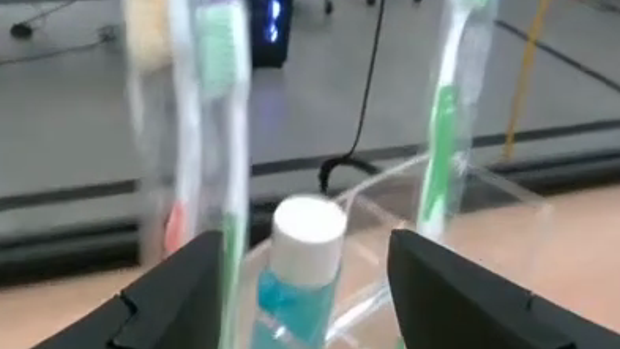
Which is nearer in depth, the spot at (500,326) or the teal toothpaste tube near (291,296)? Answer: The spot at (500,326) is nearer.
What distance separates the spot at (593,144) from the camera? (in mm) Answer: Looks like 2178 mm.
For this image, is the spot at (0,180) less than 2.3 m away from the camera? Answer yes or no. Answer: Yes.
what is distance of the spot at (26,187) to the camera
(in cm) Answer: About 154.5 cm from the camera.
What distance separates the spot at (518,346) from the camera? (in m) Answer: Roughly 0.065 m from the viewpoint.
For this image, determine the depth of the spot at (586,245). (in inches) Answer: It's 12.7 in away.
